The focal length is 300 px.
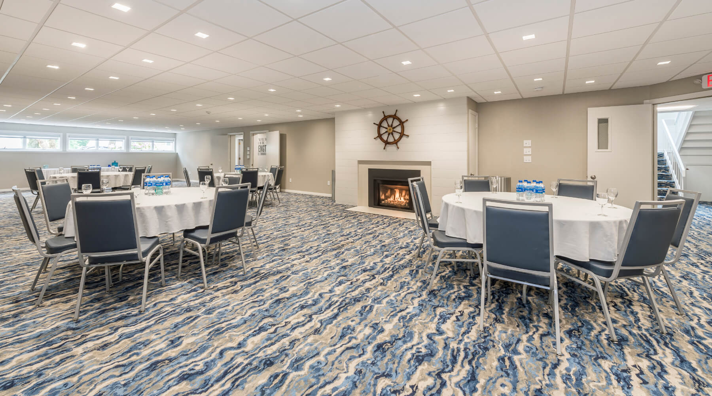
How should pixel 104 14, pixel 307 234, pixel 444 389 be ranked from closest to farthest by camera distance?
1. pixel 444 389
2. pixel 104 14
3. pixel 307 234

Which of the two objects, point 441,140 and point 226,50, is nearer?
point 226,50

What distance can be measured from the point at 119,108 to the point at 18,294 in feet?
23.3

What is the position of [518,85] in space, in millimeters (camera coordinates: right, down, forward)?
(2928, -2017, 5461)

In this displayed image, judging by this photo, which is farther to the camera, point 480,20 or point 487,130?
point 487,130

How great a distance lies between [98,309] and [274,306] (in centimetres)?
142

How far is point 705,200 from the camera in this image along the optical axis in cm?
836

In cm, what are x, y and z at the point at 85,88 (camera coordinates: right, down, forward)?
(-515, -209, 578)

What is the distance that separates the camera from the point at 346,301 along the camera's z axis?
2.68 metres

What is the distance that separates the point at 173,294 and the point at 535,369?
9.57ft

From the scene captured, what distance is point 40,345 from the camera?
2010mm

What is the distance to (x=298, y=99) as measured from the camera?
22.4 feet

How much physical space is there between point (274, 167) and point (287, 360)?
6958 millimetres

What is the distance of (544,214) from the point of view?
1.93m

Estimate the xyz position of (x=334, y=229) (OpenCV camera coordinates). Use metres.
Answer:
(-0.38, 0.56, 5.43)

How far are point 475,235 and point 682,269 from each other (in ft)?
8.98

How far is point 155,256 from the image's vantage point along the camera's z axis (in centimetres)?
385

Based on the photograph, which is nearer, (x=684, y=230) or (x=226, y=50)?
(x=684, y=230)

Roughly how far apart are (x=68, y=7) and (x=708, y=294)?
6.34 m

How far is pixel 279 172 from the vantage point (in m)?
8.04

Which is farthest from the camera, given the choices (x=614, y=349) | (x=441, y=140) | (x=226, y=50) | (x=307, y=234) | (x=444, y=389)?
(x=441, y=140)

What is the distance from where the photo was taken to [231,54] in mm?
3965

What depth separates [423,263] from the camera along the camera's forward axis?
3.64 meters
